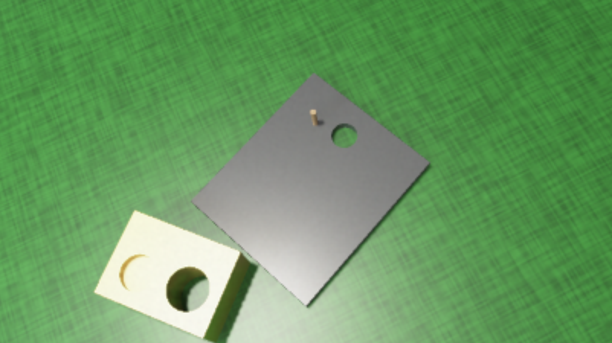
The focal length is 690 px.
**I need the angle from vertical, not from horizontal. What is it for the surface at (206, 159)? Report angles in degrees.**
About 90 deg.

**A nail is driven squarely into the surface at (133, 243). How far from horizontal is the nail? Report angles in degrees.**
About 90 deg.

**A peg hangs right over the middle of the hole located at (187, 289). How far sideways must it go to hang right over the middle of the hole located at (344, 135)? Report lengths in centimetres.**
About 21.2 centimetres.

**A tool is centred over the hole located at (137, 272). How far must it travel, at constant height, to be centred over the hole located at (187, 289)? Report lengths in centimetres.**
About 4.9 centimetres.

